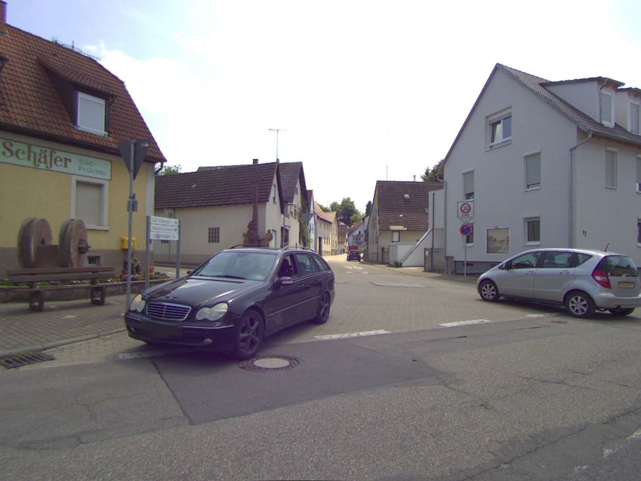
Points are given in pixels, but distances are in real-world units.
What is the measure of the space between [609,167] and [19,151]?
24736 millimetres

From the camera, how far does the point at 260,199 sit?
2407 centimetres

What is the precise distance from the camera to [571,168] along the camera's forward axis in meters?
18.1

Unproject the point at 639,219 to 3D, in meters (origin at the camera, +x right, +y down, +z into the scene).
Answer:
(16.24, -1.01, 20.90)

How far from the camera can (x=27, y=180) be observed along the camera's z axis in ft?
41.1

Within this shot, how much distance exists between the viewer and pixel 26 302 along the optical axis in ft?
24.9

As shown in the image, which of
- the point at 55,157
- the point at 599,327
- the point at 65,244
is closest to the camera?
the point at 599,327

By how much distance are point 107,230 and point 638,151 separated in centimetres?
2514

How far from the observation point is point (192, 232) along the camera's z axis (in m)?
26.6

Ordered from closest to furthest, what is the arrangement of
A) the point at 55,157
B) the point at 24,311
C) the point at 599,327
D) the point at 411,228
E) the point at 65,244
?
the point at 24,311 → the point at 599,327 → the point at 65,244 → the point at 55,157 → the point at 411,228

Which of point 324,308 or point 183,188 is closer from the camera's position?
point 324,308

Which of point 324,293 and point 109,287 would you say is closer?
point 324,293

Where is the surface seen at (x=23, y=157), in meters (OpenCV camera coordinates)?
(-9.71, -2.59, 12.45)

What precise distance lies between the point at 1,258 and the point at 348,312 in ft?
36.6

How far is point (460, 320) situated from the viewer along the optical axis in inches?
322

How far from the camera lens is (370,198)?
1972 inches

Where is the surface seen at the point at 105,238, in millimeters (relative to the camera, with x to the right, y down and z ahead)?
(-8222, -64, 14666)

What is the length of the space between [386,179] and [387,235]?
301 inches

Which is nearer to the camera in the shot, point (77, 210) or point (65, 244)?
point (65, 244)

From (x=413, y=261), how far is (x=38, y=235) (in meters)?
30.2

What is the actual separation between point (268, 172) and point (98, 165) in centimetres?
1265

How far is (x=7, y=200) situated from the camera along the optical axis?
476 inches

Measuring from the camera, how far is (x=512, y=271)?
11.1 m
